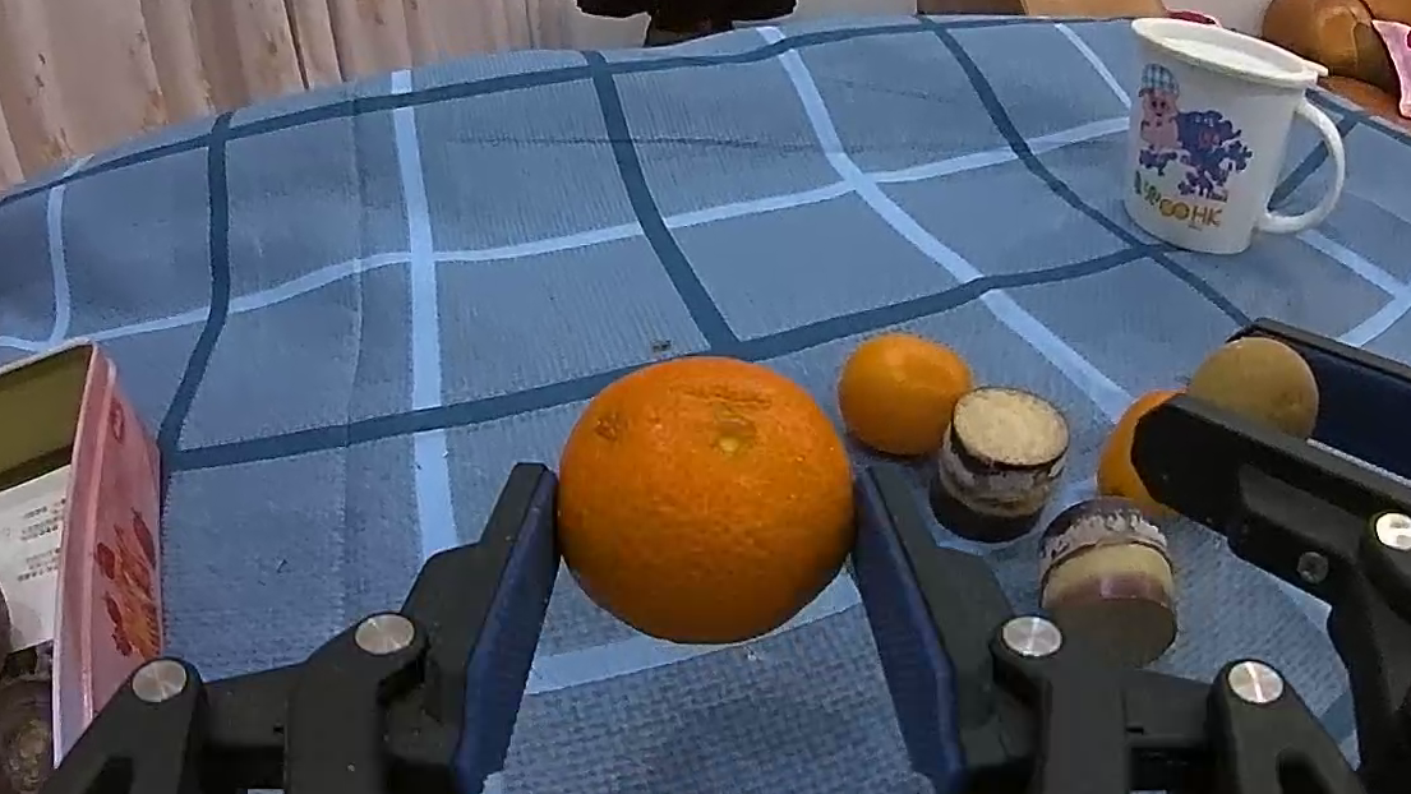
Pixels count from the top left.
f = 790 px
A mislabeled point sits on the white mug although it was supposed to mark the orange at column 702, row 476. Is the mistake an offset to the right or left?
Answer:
right
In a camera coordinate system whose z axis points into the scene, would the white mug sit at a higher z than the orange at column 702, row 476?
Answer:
yes
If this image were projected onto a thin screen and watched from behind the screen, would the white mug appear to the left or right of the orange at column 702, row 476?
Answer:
left
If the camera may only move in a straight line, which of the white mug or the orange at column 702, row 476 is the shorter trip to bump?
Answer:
the orange
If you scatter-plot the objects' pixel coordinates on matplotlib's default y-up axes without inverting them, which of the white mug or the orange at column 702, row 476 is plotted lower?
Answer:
the white mug
